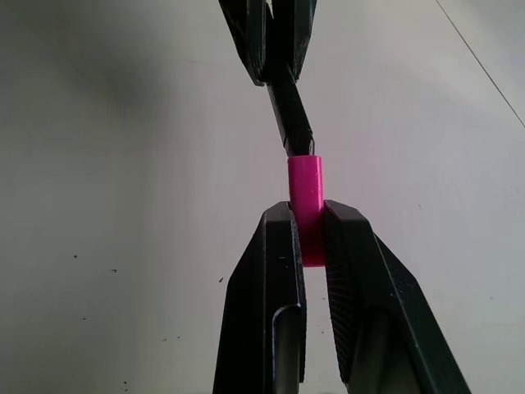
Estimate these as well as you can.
Give the depth of the cap located at (305, 197) relative to the camera. Measure in cm. No need to be exact. Digits only.
Answer:
9
Give an estimate of the overall length of the cap located at (305, 197). Measure in cm. No need to be exact. Digits only.
Answer:
3
